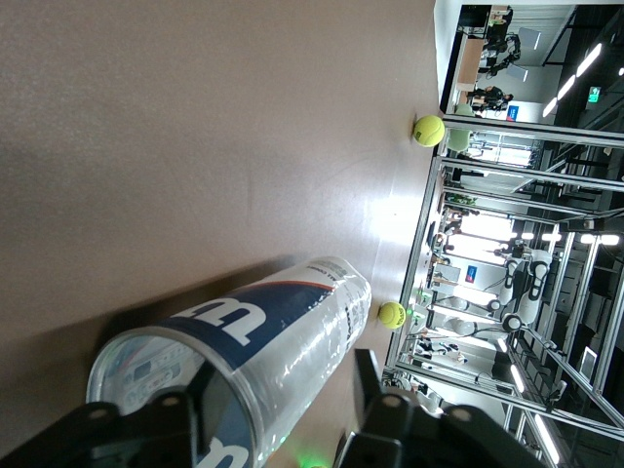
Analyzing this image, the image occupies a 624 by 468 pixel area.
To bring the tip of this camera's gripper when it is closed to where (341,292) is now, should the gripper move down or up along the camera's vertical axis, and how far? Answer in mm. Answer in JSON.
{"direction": "up", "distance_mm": 29}

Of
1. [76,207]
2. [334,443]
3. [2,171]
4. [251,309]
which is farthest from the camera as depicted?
[334,443]

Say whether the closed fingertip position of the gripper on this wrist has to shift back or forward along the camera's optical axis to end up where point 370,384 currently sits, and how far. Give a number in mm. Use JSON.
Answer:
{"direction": "back", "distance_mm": 35}

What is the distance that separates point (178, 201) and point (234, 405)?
9.0cm

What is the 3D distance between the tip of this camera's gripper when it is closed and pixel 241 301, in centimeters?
4.1

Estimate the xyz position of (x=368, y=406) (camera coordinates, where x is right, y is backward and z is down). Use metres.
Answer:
(0.017, -0.123, 0.055)

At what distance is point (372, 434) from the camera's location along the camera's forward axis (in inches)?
3.68

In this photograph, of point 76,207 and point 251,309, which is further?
point 251,309

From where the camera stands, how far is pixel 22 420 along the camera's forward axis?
0.12 m

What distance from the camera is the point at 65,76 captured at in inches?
4.35

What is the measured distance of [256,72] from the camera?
0.21 meters

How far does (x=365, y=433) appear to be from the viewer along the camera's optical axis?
3.68 inches

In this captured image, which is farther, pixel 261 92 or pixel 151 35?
pixel 261 92

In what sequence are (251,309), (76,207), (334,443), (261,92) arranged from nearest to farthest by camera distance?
1. (76,207)
2. (251,309)
3. (261,92)
4. (334,443)

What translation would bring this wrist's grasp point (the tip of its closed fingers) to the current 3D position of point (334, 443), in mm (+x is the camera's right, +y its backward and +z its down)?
(50, -584, 346)

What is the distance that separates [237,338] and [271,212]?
0.13 metres

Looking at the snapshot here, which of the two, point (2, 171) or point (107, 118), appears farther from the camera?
point (107, 118)

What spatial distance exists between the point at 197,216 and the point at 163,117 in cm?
5.2

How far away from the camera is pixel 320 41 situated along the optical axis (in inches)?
10.82

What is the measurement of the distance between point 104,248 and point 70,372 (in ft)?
0.15

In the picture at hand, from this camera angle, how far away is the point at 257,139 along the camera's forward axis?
22.3 centimetres

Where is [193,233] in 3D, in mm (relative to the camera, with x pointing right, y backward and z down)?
(-59, -185, -2)

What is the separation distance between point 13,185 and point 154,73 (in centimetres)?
6.5

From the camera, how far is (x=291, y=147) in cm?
26.8

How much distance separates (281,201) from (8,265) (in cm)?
18.2

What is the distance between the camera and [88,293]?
135 mm

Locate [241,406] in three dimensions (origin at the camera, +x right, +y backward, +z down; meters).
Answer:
(-0.025, -0.126, 0.056)
